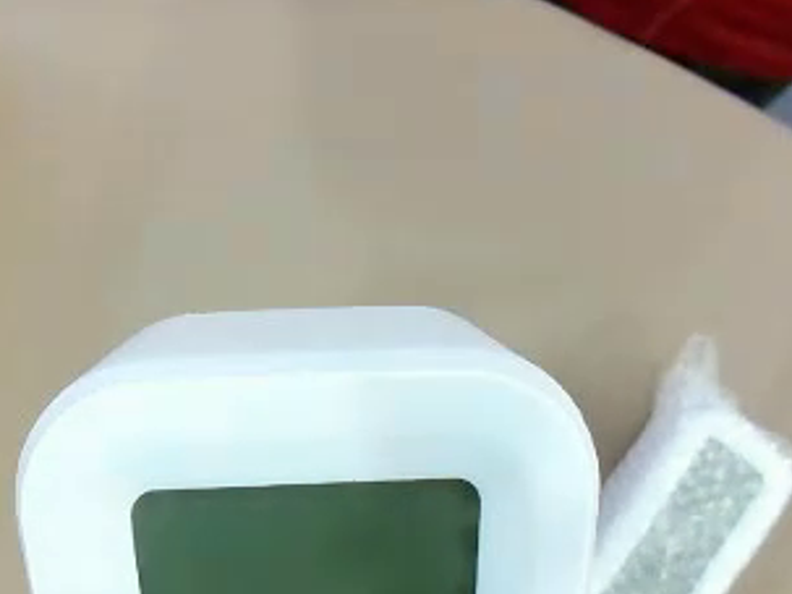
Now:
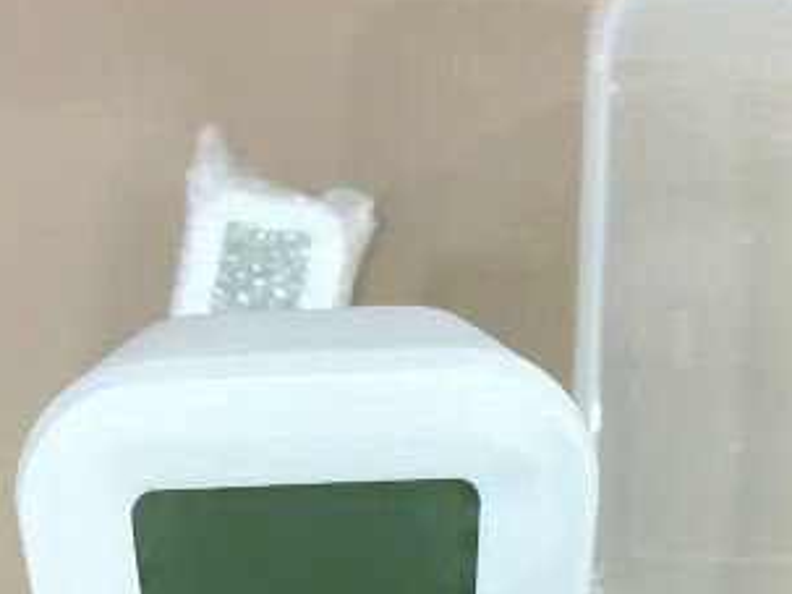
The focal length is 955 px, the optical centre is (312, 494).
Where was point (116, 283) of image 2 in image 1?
hidden
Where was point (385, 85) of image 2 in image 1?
out of view
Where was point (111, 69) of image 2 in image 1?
[614, 220]
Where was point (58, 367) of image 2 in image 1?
hidden
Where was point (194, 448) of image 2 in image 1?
moved
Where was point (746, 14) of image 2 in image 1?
out of view
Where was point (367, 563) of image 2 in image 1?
moved
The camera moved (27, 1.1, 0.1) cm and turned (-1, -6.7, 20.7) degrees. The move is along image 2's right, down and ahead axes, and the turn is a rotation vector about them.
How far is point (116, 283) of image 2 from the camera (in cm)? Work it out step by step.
Same point in image 1: hidden, so can't triangulate
Estimated depth ≈ 49.8 cm
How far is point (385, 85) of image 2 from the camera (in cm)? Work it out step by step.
Same point in image 1: out of view, so can't triangulate
Estimated depth ≈ 47.1 cm
